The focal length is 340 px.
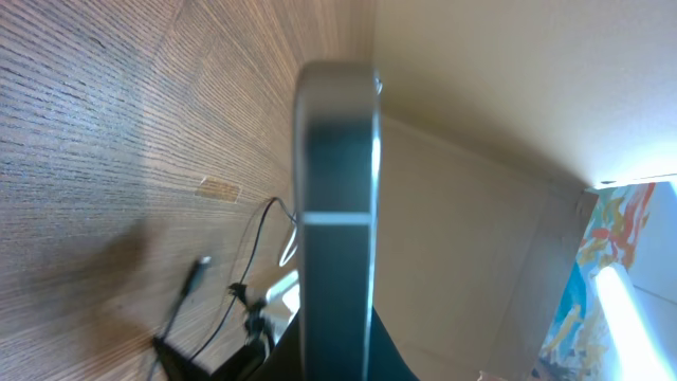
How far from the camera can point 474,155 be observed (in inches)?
42.37

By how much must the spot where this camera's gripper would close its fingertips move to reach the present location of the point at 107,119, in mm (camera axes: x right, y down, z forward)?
(-107, -67, 62)

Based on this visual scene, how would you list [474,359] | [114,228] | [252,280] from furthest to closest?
1. [474,359]
2. [252,280]
3. [114,228]

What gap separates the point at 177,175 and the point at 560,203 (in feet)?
3.76

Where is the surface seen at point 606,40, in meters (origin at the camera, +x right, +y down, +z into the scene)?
(0.368, -0.208, 0.466)

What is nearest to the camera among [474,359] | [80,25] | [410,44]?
[80,25]

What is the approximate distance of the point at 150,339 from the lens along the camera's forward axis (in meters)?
0.29

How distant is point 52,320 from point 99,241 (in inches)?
1.73

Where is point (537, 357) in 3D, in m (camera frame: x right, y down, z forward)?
(0.605, 0.505, 1.034)

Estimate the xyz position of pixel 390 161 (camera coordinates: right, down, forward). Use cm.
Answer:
(16.4, -9.6, 109.5)

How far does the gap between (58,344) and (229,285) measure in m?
0.26

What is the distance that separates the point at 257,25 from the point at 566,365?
124.90 inches

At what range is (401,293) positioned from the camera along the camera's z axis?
1.06 m

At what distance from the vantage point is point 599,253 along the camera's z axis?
2.48 metres

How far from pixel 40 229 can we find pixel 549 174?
1184 mm

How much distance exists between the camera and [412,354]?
105.2 centimetres

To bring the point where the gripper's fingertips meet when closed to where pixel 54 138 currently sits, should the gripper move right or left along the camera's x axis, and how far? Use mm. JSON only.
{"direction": "left", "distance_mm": 114}

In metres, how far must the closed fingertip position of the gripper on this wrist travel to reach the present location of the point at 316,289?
0.04

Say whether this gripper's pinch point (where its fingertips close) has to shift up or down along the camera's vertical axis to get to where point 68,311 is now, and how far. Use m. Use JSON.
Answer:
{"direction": "down", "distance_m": 0.031}

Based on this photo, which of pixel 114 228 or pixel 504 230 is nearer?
pixel 114 228

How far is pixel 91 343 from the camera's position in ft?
0.71

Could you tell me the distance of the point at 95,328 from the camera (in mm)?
213

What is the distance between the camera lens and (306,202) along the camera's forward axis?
52 mm

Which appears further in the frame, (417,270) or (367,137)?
(417,270)

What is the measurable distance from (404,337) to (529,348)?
381 millimetres

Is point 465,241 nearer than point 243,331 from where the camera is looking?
No

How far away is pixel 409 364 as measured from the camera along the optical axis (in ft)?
3.45
